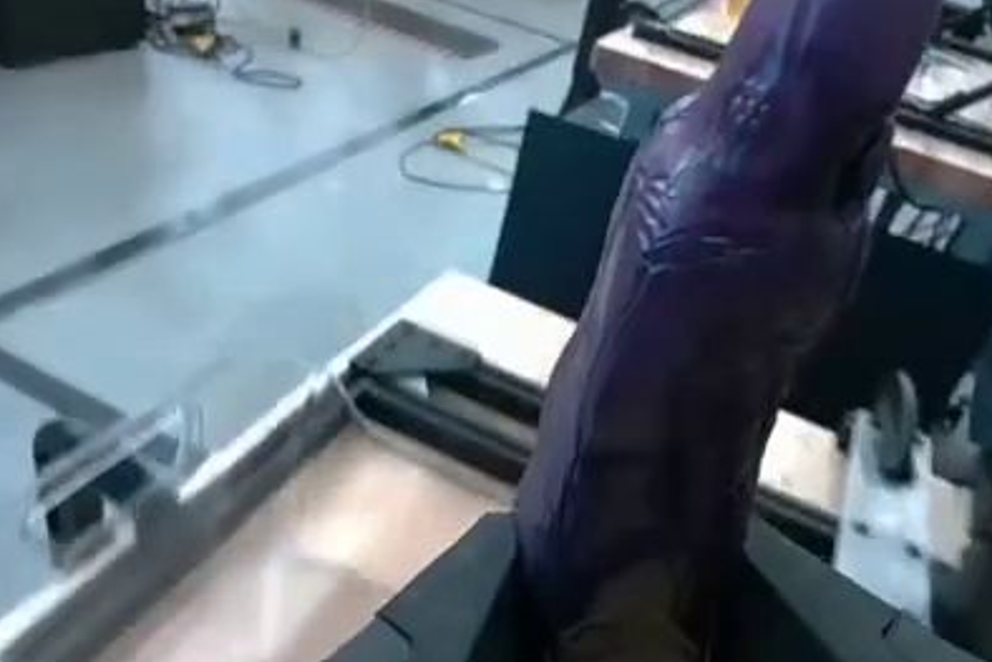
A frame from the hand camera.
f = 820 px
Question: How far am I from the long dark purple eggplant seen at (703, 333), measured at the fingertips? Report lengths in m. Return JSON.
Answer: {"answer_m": 0.042}

